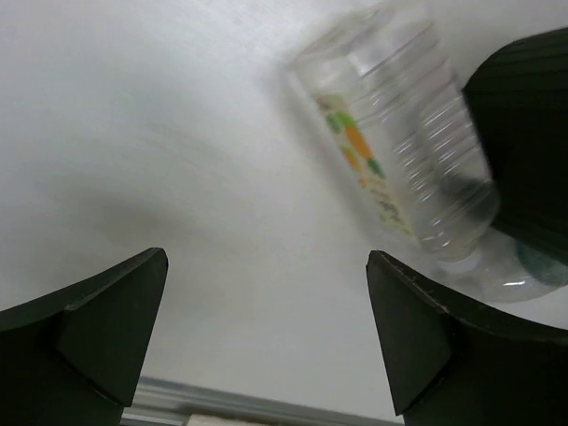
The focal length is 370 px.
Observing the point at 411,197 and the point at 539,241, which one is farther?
the point at 539,241

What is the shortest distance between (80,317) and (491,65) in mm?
359

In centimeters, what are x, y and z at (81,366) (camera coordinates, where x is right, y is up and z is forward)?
(-4.9, -3.7, 8.7)

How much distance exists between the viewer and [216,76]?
26.4cm

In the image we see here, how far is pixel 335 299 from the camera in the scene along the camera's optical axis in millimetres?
360

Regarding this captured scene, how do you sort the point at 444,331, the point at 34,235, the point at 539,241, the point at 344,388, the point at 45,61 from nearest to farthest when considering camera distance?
the point at 444,331, the point at 45,61, the point at 34,235, the point at 539,241, the point at 344,388

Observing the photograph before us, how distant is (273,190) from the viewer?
305 mm

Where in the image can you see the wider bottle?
(411, 129)

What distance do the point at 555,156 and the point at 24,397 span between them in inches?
11.62

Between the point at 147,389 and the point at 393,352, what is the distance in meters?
0.287

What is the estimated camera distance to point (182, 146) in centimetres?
27.1

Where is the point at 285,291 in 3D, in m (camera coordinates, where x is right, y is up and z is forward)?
(0.002, -0.072, 0.339)

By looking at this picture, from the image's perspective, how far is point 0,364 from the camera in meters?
0.062

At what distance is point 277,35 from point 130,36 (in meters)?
0.102

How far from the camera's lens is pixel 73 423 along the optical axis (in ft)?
0.278

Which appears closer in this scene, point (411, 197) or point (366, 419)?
point (411, 197)

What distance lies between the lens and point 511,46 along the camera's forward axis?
1.056 feet

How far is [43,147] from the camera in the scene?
0.798ft
